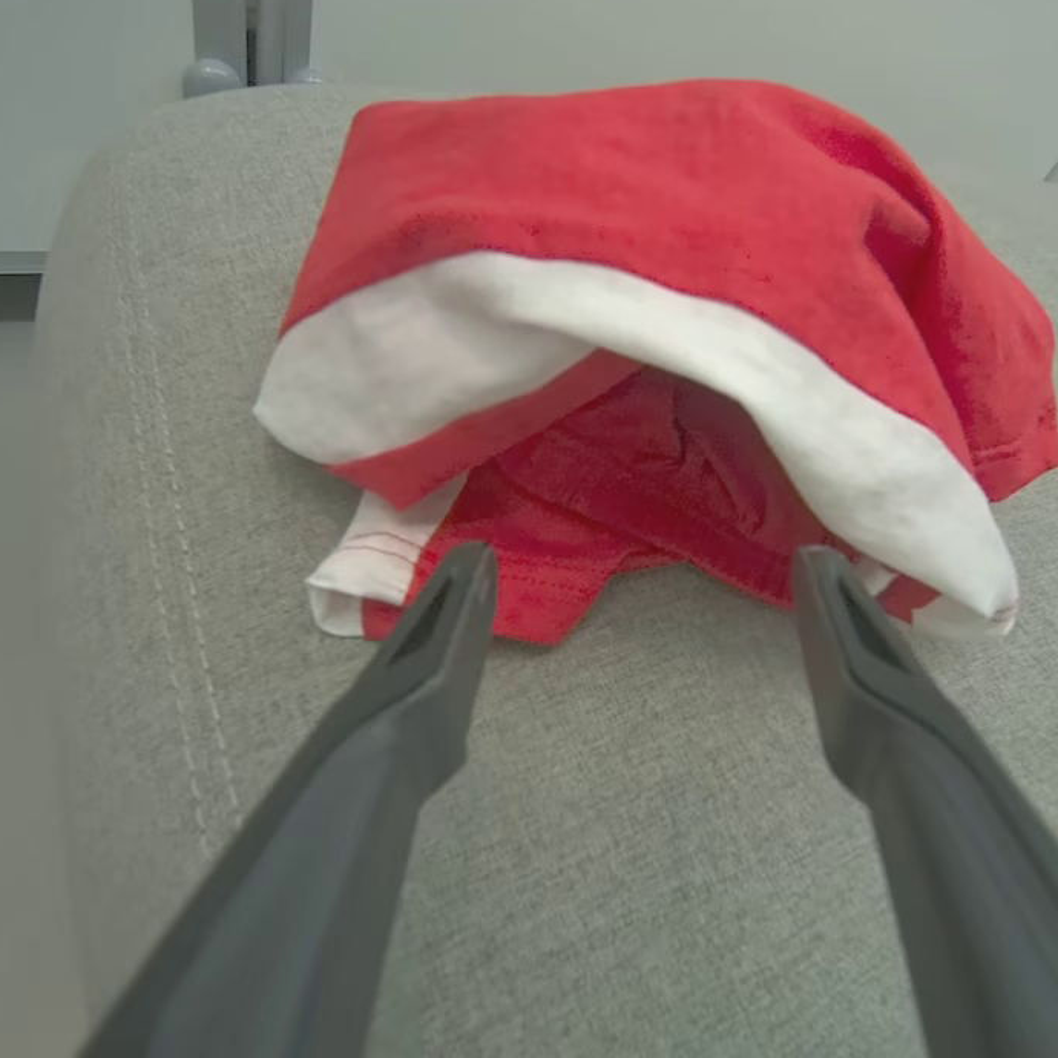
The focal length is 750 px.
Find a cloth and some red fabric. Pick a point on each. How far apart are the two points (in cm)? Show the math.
Cloth: pixel (667, 342), depth ≈ 12.7 cm
Red fabric: pixel (715, 186), depth ≈ 14.4 cm
Gap across the image ≈ 3.5 cm
Depth gap = 14.4 - 12.7 = 1.7 cm
Total distance = √(gap across the image² + depth gap²) = √(3.5² + 1.7²) = 3.9 cm
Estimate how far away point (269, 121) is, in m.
0.29
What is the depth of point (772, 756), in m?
0.17
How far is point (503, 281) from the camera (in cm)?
13.0
